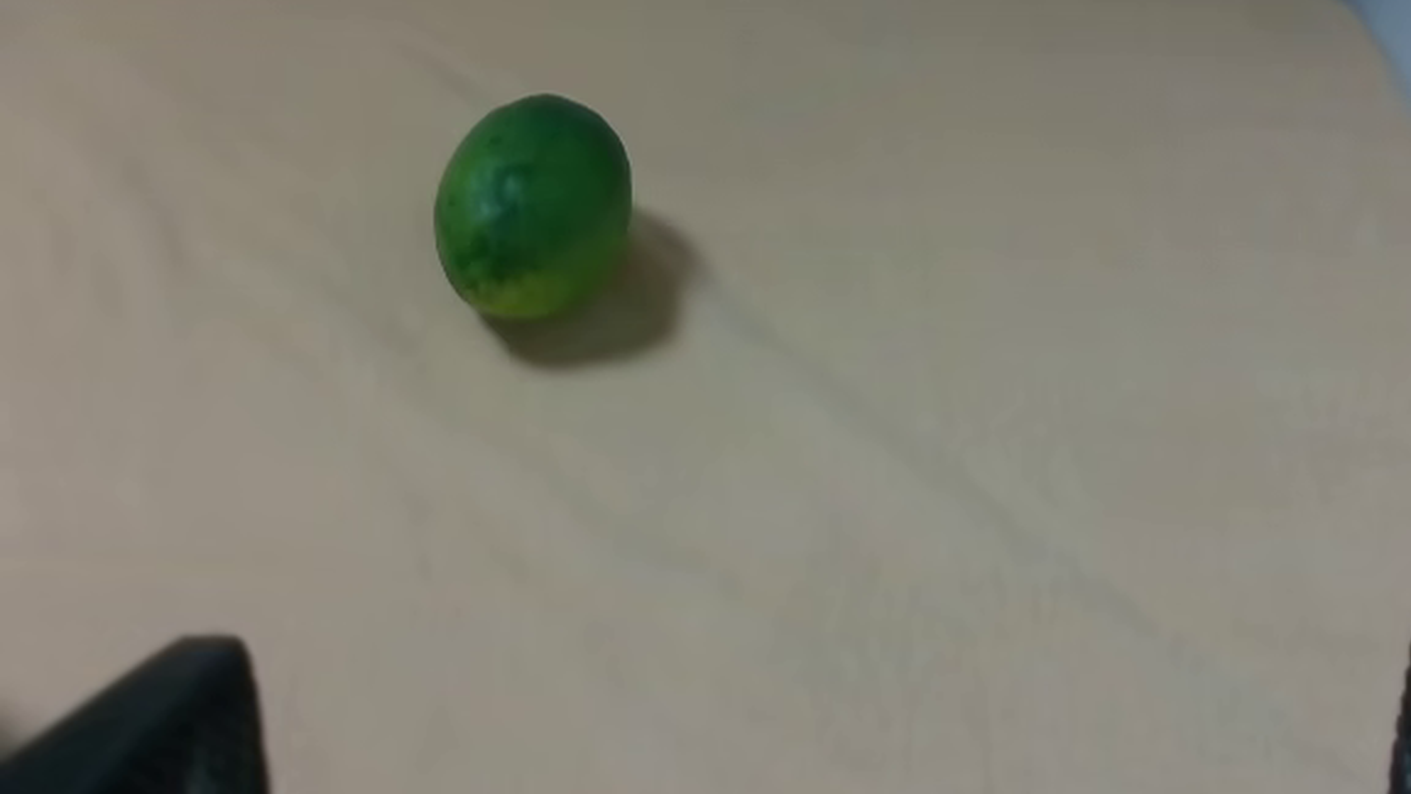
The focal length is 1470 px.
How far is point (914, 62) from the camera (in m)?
0.61
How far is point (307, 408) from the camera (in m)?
0.46
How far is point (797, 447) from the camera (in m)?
0.47
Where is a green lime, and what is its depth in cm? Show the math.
Position in the image: (532, 207)
Edges: (534, 96), (534, 319)
Size in pixels = 319 - 96 = 223 px
Actual size ≈ 7.2 cm
Depth = focal length · actual size / size in pixels = 1470 · 7.2 / 223 = 47.5 cm
